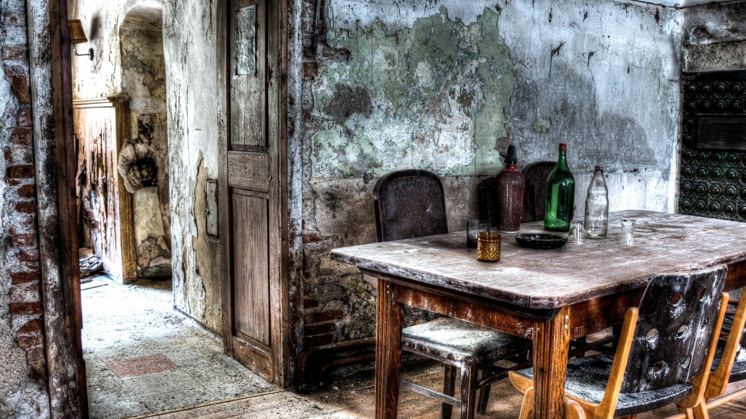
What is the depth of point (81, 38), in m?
6.359
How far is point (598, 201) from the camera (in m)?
3.330
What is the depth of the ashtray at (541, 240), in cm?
302.1
